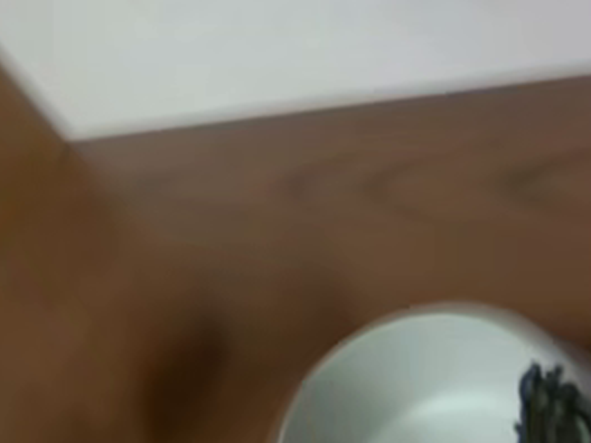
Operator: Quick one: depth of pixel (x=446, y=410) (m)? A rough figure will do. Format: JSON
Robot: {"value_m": 0.34}
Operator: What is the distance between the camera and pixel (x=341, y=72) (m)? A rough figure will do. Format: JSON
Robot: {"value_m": 0.66}
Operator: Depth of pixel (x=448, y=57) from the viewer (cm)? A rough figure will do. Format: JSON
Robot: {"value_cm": 59}
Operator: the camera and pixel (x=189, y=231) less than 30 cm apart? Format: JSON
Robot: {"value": false}
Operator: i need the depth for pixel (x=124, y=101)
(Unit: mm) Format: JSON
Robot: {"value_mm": 874}
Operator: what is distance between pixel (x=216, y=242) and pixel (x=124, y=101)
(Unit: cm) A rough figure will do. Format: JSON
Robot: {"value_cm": 33}
